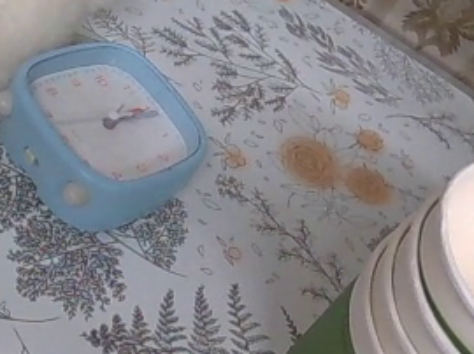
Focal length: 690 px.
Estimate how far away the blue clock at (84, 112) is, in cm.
35.2
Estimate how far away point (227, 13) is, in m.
0.476
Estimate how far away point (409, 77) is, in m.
0.503
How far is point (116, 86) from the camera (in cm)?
36.9
